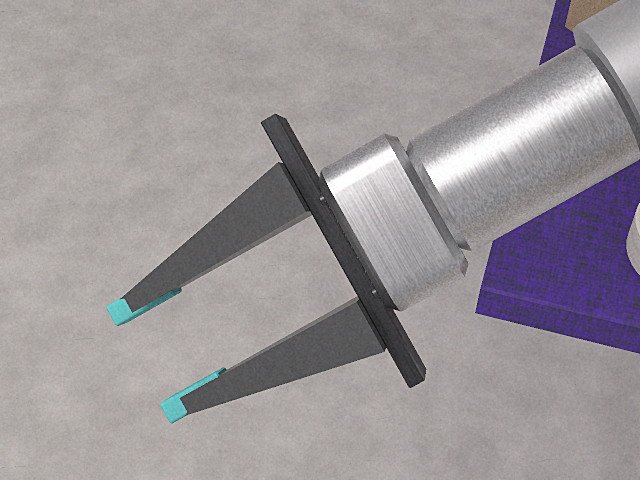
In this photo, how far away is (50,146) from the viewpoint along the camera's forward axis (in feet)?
6.00

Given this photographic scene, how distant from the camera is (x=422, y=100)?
1.94 m

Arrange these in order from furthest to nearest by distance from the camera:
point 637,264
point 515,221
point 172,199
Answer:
point 172,199
point 637,264
point 515,221

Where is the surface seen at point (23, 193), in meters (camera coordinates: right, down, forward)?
(-0.445, -0.070, 1.760)

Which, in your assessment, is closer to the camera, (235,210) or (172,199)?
(235,210)

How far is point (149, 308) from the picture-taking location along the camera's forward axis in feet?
1.26

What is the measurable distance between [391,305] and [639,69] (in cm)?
10.5

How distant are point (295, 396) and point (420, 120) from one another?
0.58 metres

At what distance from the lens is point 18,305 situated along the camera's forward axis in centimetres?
161.5

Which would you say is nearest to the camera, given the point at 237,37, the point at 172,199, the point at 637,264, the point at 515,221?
the point at 515,221

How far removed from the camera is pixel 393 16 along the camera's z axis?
2089mm

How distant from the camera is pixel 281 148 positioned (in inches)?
14.68

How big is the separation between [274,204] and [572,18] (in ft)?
2.28

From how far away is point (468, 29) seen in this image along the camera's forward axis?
2.07 m

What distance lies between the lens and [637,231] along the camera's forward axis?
0.81m

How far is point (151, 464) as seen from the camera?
1.45m

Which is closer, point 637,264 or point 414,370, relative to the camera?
point 414,370

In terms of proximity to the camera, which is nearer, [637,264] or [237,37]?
[637,264]

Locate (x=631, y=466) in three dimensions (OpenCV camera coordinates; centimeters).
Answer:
(39.3, 28.6, 147.7)

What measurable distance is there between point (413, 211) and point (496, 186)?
0.03m

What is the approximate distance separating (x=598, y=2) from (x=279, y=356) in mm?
681

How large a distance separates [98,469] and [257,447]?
0.20 meters

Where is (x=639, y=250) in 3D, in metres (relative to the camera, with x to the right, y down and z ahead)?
(0.220, 0.007, 0.807)
